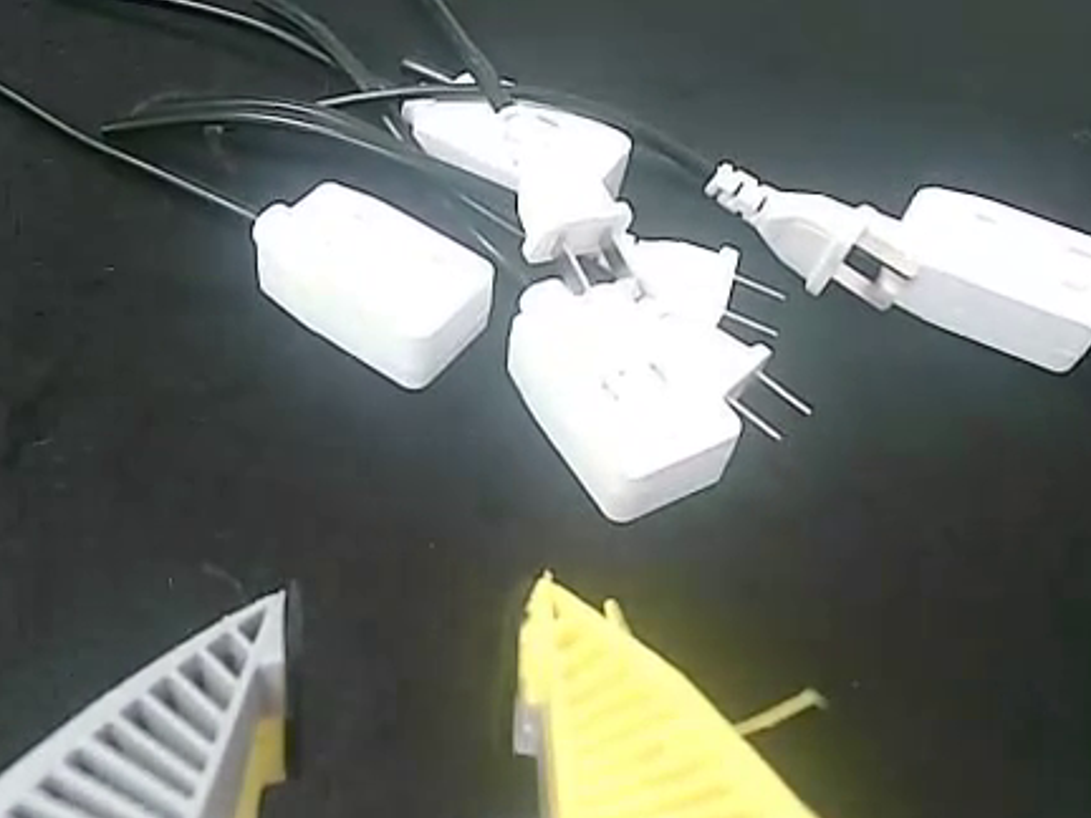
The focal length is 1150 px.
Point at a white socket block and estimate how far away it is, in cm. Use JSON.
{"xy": [349, 266], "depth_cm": 25.4}
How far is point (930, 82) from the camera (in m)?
0.34
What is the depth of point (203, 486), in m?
0.24
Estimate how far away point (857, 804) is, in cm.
21.4
